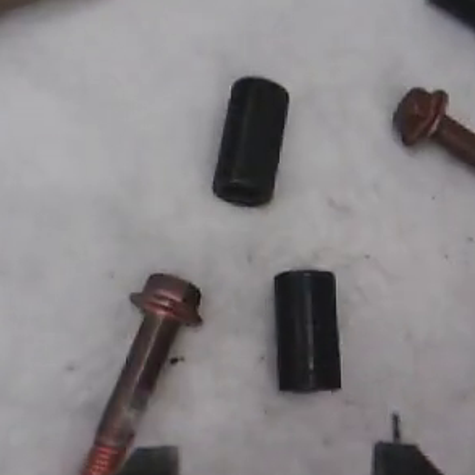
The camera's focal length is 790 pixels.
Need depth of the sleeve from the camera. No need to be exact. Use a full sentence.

The depth of the sleeve is 22 centimeters.

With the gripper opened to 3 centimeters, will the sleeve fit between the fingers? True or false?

true

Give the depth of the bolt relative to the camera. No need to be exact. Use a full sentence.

In this image, the depth of the bolt is roughly 20 centimeters.

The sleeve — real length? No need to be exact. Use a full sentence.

Measured along its longest side, the sleeve is about 3 centimeters.

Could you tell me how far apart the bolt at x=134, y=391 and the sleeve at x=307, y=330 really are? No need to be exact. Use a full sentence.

The straight-line distance between the bolt and the sleeve is 5 centimeters.

